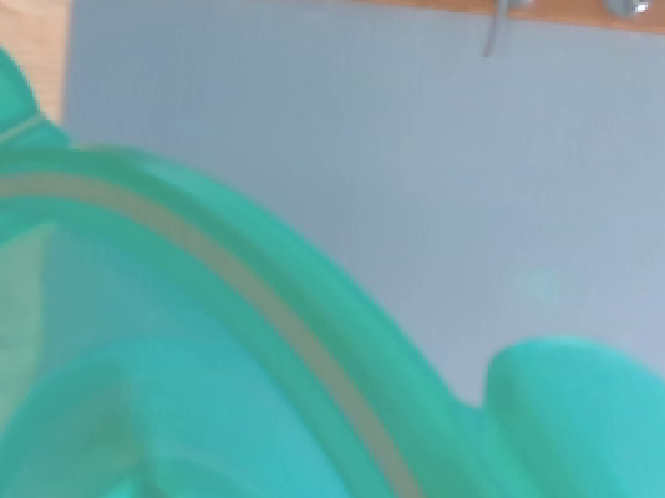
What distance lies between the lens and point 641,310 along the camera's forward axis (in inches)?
57.31

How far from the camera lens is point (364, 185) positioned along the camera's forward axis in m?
1.465

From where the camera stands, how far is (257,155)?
4.846 feet

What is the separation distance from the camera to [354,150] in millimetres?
1457

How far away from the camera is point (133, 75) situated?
58.24 inches

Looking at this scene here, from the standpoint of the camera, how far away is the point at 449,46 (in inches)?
55.67

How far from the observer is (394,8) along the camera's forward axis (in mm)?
1418

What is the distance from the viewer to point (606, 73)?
1.398 metres
